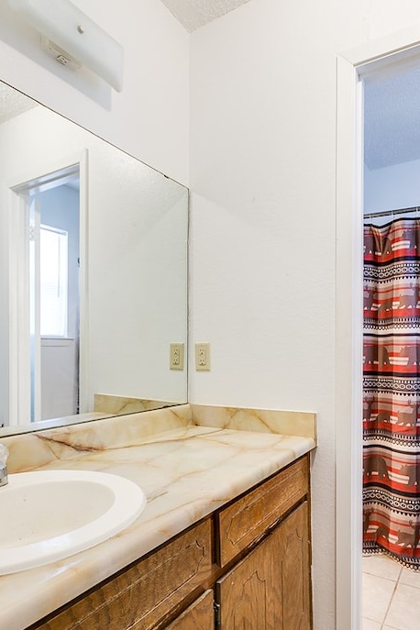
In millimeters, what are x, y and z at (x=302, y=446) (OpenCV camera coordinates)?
(294, 419, 1263)

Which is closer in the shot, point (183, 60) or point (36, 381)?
point (36, 381)

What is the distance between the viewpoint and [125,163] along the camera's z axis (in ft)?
5.01

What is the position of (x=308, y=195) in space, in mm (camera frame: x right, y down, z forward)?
(350, -414, 1462)

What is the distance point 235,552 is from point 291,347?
721 millimetres

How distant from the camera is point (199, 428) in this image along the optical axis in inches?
63.3

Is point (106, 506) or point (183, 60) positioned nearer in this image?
point (106, 506)

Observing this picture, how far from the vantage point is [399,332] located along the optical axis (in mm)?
2090

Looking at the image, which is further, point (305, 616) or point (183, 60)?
point (183, 60)

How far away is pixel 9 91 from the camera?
1.15 meters

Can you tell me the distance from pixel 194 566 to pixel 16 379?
0.70 meters

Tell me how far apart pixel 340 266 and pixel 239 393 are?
60cm

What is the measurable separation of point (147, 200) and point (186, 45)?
74 cm

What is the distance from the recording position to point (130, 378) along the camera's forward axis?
59.7 inches

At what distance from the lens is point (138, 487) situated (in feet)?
2.92

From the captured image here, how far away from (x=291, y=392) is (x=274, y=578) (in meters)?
0.59

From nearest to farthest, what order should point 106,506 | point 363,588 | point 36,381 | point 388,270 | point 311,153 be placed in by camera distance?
point 106,506
point 36,381
point 311,153
point 363,588
point 388,270

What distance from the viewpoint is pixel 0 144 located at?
1.15m

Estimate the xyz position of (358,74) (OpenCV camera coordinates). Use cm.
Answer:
(50, -80, 141)

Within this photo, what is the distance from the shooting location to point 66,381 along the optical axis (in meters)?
1.30

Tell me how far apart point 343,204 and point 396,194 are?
1.74 m

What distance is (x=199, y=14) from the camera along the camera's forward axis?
5.77 feet

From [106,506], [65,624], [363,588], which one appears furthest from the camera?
[363,588]
